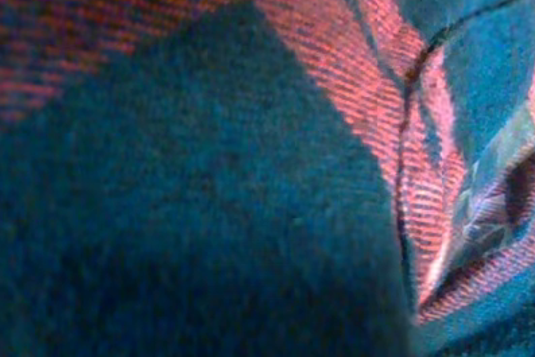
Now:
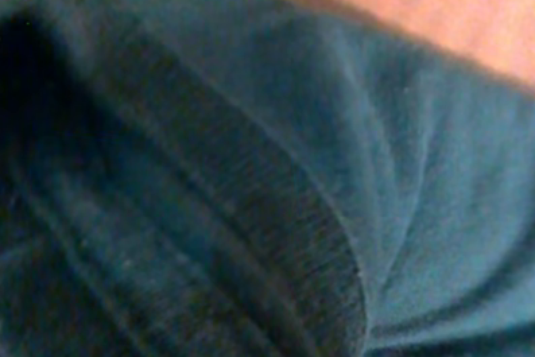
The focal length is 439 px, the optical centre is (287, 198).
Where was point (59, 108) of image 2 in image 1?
out of view
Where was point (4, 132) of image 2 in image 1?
out of view
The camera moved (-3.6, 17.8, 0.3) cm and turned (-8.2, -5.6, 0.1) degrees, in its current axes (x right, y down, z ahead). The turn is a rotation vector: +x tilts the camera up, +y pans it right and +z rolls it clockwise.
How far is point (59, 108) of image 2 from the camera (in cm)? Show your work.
Same point in image 1: out of view, so can't triangulate
Estimated depth ≈ 10.1 cm
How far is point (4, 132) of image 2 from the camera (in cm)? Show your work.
Same point in image 1: out of view, so can't triangulate
Estimated depth ≈ 9.7 cm
